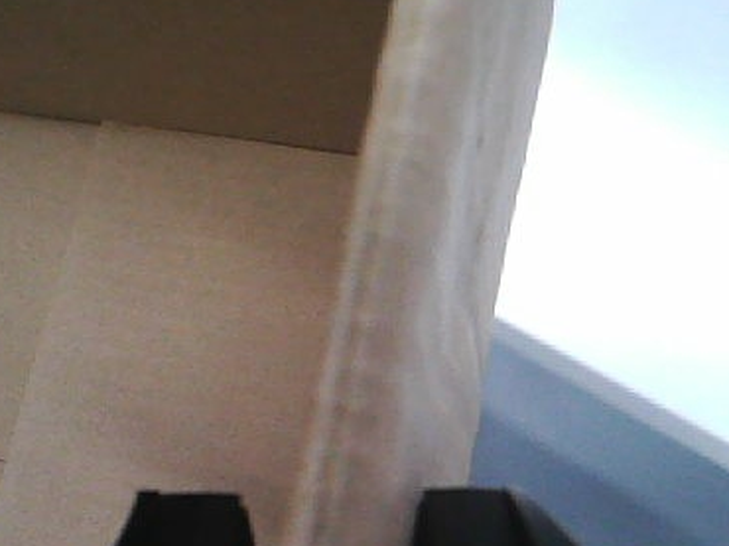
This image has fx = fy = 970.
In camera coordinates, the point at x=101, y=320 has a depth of 0.338 metres.
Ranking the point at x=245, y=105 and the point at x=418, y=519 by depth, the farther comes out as the point at x=245, y=105.
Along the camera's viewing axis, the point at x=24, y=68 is 0.304 metres out.
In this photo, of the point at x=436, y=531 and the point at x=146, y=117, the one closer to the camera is the point at x=436, y=531.
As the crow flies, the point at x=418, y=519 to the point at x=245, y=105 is 0.216 metres.
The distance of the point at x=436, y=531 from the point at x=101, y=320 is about 0.263 metres.
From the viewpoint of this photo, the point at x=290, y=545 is 0.079 metres away.
